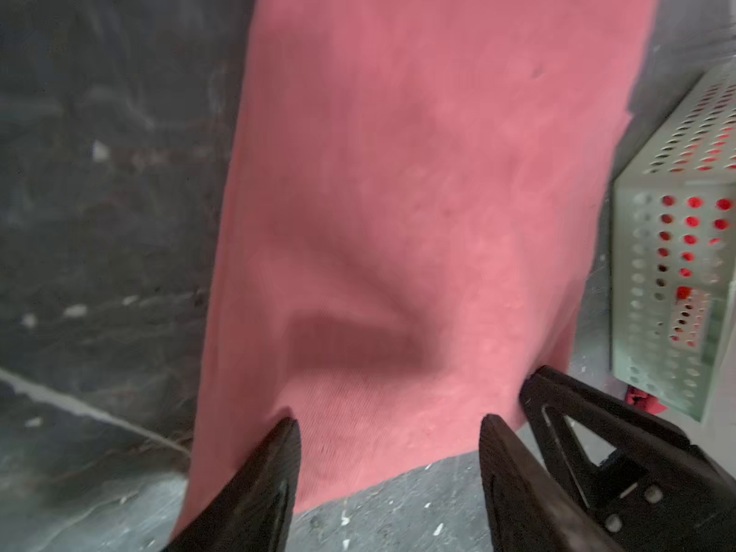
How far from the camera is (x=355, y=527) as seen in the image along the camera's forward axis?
0.148 m

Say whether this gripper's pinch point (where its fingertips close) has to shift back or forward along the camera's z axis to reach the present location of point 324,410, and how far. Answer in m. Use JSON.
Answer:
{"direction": "forward", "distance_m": 0.020}

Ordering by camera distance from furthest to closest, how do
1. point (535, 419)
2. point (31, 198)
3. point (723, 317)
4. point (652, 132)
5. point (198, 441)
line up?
point (652, 132)
point (723, 317)
point (535, 419)
point (198, 441)
point (31, 198)

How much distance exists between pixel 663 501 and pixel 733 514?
21 mm

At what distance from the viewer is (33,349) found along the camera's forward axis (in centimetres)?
7.6

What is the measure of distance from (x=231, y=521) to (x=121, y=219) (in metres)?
0.068

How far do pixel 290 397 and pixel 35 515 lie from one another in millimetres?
60

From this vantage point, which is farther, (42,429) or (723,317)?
(723,317)

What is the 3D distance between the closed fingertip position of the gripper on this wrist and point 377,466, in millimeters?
58

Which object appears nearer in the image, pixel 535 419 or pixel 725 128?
pixel 535 419

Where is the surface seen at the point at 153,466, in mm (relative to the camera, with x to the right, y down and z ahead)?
(-60, 50, 95)

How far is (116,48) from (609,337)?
0.427 meters

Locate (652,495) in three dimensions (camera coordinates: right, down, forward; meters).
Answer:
(0.125, 0.090, 0.129)

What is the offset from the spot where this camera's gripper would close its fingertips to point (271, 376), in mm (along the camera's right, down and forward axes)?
(-37, -17, 6)

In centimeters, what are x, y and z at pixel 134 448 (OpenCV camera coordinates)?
(-6.3, 4.3, 9.1)

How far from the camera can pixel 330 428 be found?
120mm

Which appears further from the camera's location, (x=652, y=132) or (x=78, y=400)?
(x=652, y=132)

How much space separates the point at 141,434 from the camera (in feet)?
0.300

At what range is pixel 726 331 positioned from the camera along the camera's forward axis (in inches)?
8.86

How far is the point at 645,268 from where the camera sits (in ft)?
0.830

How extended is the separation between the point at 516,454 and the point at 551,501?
0.041 ft

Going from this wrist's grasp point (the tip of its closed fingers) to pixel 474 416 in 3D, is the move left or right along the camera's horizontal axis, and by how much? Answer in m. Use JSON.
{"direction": "right", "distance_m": 0.051}

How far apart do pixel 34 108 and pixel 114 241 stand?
2.8 cm

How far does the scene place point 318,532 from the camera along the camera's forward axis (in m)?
0.136

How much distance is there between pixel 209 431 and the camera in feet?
0.323

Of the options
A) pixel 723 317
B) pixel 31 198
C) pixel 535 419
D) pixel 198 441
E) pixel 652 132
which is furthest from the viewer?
pixel 652 132

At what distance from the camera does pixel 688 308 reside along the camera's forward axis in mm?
240
